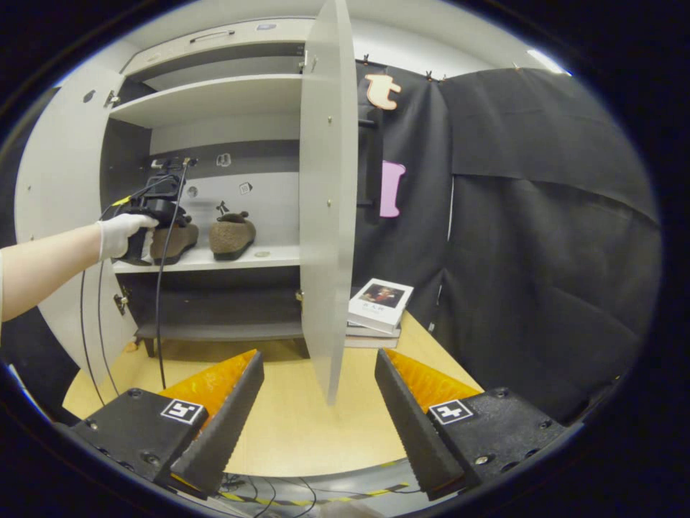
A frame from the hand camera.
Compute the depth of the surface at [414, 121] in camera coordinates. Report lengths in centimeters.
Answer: 93.1 centimeters
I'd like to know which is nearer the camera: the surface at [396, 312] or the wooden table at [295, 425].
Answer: the wooden table at [295, 425]
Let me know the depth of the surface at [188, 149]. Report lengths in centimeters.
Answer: 51.6 centimeters
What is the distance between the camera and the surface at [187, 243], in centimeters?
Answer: 43.5 centimeters
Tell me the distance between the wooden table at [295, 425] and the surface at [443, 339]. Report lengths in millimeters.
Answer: 1123 millimeters
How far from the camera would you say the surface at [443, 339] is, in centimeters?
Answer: 121.0 centimeters
